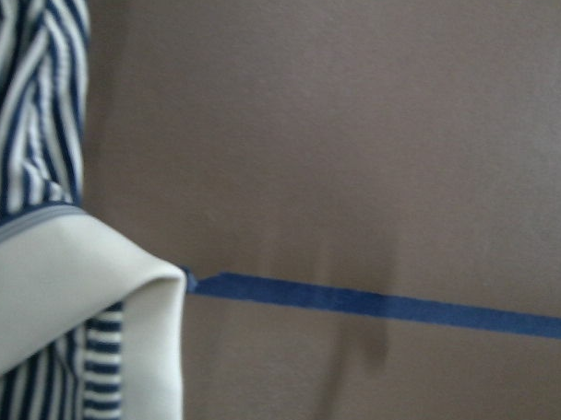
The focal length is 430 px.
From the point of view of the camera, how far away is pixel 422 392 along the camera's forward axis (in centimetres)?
18.3

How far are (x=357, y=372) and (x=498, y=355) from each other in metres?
0.069

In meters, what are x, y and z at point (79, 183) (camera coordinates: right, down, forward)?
(-0.068, -0.009, 0.145)

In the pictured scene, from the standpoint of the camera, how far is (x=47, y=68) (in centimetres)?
13.4

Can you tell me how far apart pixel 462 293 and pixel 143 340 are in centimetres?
13.3

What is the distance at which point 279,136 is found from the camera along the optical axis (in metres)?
0.163

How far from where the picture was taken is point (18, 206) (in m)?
0.129

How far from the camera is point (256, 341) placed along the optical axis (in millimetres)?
165

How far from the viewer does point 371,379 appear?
17.7cm

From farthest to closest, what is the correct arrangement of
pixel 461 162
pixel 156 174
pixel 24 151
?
pixel 461 162 > pixel 156 174 > pixel 24 151

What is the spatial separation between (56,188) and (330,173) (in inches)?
3.81

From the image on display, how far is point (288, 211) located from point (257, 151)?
0.026m

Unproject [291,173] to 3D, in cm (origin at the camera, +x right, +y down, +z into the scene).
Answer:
(0.4, -1.4, 16.5)

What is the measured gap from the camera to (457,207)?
0.601 feet

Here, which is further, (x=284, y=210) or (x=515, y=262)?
(x=515, y=262)

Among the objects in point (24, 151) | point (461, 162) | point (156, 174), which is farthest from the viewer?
point (461, 162)

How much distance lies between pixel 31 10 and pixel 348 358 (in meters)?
0.167

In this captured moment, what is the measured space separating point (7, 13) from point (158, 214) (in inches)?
3.04

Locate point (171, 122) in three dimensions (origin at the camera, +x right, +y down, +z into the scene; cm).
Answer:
(-3.9, -3.1, 15.4)

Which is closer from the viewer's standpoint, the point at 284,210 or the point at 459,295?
the point at 284,210

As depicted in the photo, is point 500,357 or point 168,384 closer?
point 168,384

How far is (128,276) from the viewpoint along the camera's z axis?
133mm

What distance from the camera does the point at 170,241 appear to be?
0.156 m
